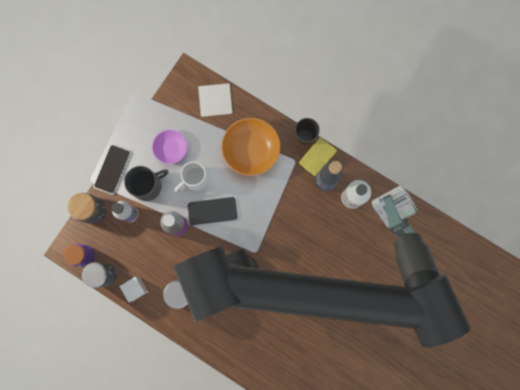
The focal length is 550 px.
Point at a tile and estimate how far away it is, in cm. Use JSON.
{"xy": [214, 100], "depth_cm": 166.5}
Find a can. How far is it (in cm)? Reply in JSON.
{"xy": [175, 295], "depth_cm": 148.0}
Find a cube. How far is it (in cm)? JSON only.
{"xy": [133, 288], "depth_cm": 154.1}
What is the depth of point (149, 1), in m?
2.65
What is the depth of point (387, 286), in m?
1.05
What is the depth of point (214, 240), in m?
1.61
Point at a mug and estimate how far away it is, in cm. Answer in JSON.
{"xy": [192, 177], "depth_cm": 163.0}
